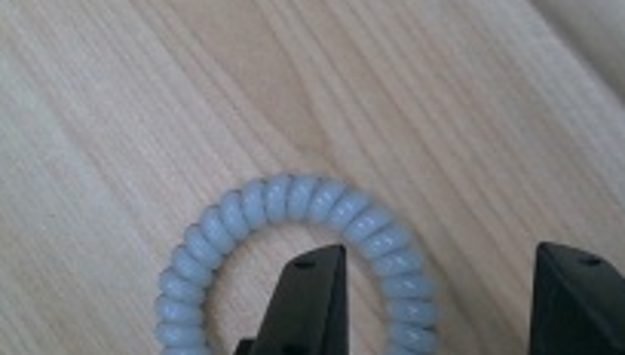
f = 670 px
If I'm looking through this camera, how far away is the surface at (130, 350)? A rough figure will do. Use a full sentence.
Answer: Seen from the camera, the surface at (130, 350) lies at a depth of 0.13 meters.
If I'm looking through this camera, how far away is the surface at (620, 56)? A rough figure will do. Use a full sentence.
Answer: Seen from the camera, the surface at (620, 56) lies at a depth of 0.12 meters.
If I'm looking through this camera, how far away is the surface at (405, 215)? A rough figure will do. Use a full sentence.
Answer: Seen from the camera, the surface at (405, 215) lies at a depth of 0.13 meters.
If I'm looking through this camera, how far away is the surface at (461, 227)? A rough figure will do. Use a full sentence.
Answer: Seen from the camera, the surface at (461, 227) lies at a depth of 0.12 meters.
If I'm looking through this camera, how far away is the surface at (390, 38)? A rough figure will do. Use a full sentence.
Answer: Seen from the camera, the surface at (390, 38) lies at a depth of 0.13 meters.
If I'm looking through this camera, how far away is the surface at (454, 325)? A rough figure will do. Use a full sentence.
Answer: Seen from the camera, the surface at (454, 325) lies at a depth of 0.12 meters.
